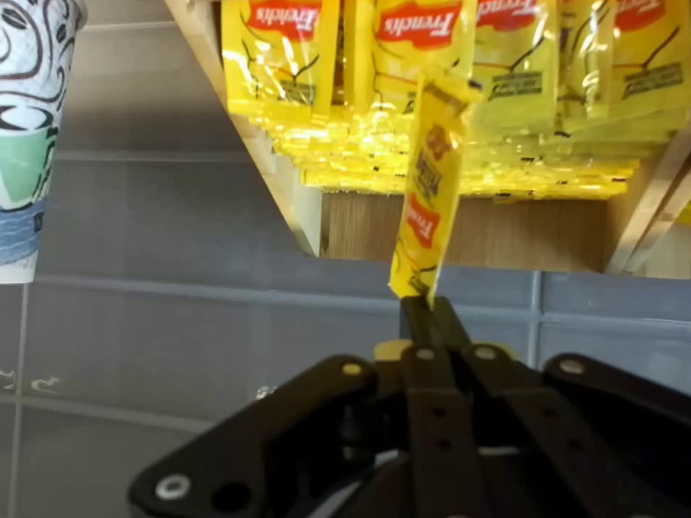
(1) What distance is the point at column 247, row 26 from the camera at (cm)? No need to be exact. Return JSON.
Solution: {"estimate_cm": 17}
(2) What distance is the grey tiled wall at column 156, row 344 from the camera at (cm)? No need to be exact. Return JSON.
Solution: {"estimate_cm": 41}
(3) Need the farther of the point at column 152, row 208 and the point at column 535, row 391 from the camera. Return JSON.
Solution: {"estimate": "point at column 152, row 208"}
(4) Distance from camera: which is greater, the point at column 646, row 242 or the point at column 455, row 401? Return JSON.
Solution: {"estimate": "point at column 646, row 242"}
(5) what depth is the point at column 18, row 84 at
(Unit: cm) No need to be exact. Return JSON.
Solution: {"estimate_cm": 18}
